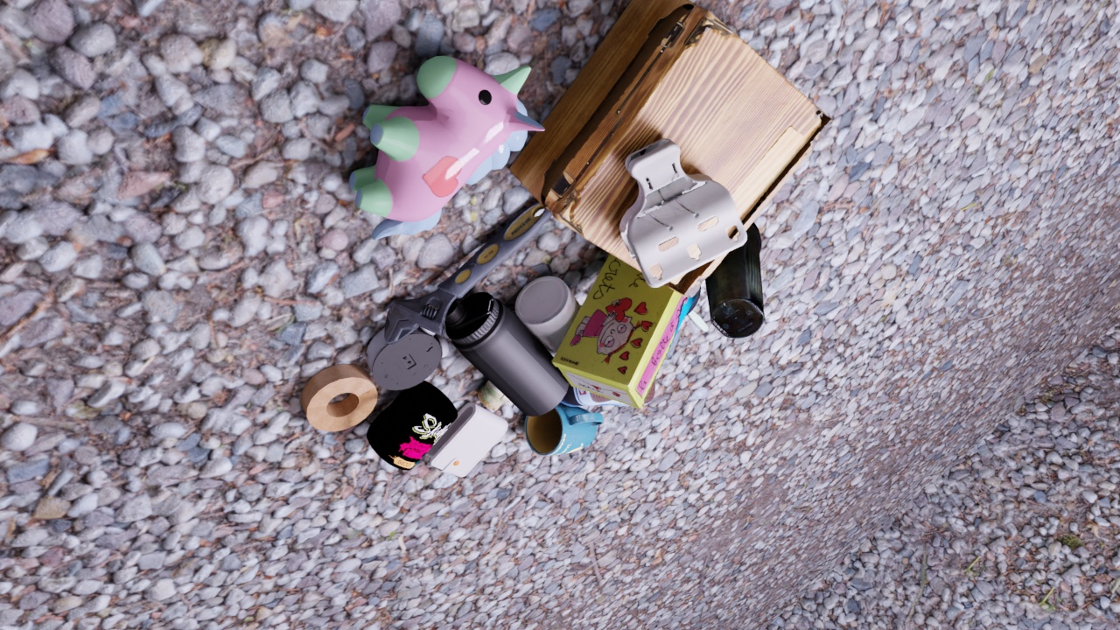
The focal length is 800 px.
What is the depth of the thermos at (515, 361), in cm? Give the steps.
Edges: (458, 302), (559, 403)
Real size parallel to the image plane ~ 19.2 cm
Apparent size = sqrt((559 - 458)**2 + (403 - 302)**2) = 143 px
Depth = focal length * real size / apparent size = 800 * 19.2 / 143 = 107.4 cm
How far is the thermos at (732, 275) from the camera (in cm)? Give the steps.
Edges: (750, 226), (754, 333)
Real size parallel to the image plane ~ 15.4 cm
Apparent size = sqrt((754 - 750)**2 + (333 - 226)**2) = 107 px
Depth = focal length * real size / apparent size = 800 * 15.4 / 107 = 115.1 cm
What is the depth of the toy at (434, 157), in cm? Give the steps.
Edges: (362, 210), (529, 67)
Real size parallel to the image plane ~ 23.4 cm
Apparent size = sqrt((529 - 362)**2 + (210 - 67)**2) = 220 px
Depth = focal length * real size / apparent size = 800 * 23.4 / 220 = 85.1 cm
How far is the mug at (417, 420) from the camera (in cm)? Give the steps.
Edges: (441, 391), (380, 458)
Real size parallel to the image plane ~ 12.3 cm
Apparent size = sqrt((441 - 380)**2 + (458 - 391)**2) = 91 px
Depth = focal length * real size / apparent size = 800 * 12.3 / 91 = 108.1 cm
